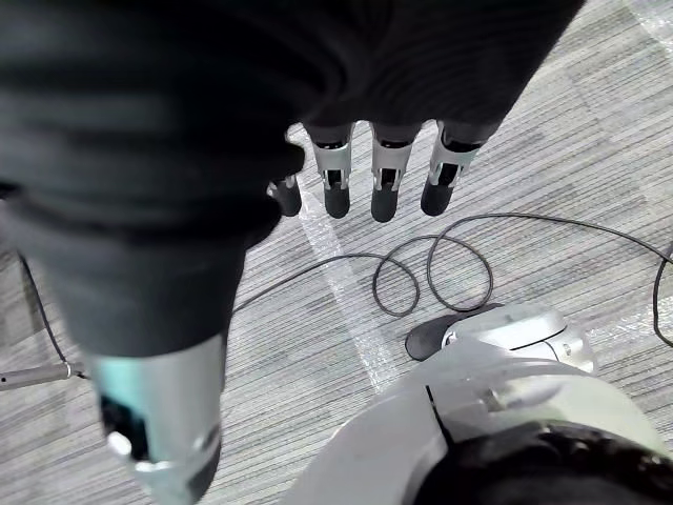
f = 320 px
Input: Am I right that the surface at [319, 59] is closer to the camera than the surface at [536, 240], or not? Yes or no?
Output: Yes
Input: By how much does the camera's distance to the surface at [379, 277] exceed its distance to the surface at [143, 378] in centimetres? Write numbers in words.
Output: Fifty-four centimetres
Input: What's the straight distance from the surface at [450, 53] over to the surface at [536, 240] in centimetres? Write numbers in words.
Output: Fifty-seven centimetres
